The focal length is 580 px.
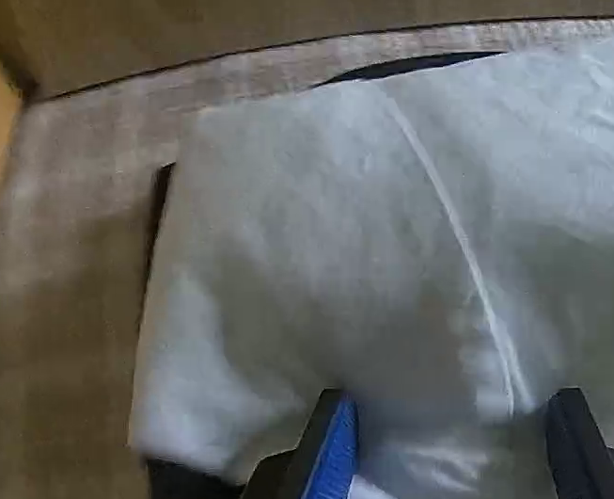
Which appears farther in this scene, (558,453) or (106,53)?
(106,53)

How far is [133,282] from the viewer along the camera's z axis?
199 millimetres

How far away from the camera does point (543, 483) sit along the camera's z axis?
0.330 ft

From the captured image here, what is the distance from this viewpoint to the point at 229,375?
4.66 inches

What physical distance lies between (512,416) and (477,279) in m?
0.029

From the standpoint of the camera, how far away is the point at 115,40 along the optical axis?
241mm

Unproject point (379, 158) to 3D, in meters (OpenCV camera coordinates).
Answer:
(0.015, -0.019, 0.123)

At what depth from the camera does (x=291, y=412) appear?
116mm

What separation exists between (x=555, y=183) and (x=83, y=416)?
6.31 inches

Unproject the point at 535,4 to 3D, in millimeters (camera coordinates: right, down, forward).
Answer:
(100, -114, 234)

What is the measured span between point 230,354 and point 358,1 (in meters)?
0.176

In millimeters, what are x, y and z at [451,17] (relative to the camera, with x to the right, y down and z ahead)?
(61, -105, 240)

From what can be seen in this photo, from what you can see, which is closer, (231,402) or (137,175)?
(231,402)

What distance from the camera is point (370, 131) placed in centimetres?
12.6

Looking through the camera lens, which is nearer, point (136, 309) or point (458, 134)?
point (458, 134)

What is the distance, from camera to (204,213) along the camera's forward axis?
5.01 inches

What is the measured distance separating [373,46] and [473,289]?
0.162 meters

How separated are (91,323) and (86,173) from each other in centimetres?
6.7

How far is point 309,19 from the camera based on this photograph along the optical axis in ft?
0.786

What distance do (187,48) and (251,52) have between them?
0.096 ft

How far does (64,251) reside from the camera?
21.1cm
